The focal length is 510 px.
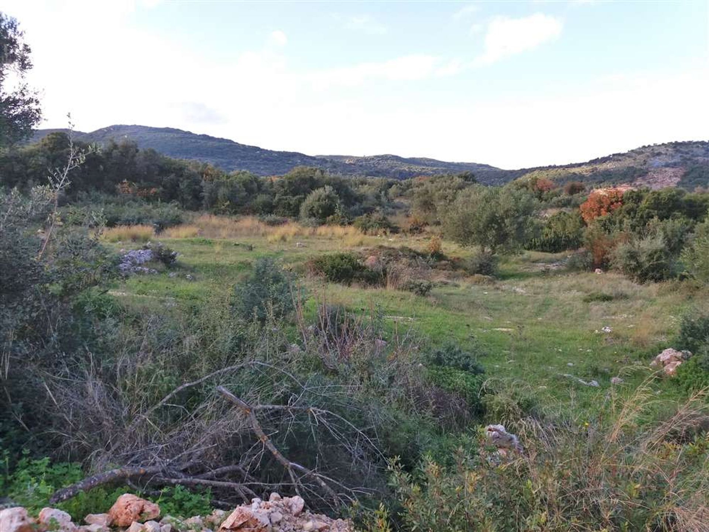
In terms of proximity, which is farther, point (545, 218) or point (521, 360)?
point (545, 218)

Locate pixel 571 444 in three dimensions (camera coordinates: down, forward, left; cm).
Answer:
(91, 259, -110)

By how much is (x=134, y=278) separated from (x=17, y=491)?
8.37m

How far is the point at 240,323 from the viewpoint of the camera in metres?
5.15

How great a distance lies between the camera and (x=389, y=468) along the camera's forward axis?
8.53ft

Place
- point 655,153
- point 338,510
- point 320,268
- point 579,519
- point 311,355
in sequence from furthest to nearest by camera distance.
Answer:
point 655,153
point 320,268
point 311,355
point 338,510
point 579,519

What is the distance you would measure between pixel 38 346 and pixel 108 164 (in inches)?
1025

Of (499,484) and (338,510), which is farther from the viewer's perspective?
(338,510)

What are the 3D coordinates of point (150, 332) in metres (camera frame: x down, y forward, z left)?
(0.57, 4.41, 1.76)

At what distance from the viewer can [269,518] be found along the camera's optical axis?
253 centimetres

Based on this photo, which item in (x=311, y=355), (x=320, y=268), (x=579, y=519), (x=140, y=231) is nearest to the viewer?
(x=579, y=519)

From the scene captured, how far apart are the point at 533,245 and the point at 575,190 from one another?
1817 cm

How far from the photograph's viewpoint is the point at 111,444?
312 centimetres

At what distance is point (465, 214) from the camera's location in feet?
61.5

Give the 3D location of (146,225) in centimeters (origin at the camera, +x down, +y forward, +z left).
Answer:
(-140, 1770, 720)

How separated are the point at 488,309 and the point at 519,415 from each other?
274 inches

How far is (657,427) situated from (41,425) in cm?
390

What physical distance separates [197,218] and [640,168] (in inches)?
1715

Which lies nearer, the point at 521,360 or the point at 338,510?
the point at 338,510

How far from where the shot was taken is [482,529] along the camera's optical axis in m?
2.11

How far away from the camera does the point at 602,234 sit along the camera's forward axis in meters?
18.5

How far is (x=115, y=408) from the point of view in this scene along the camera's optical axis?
3285 mm

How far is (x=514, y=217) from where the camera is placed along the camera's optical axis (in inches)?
718
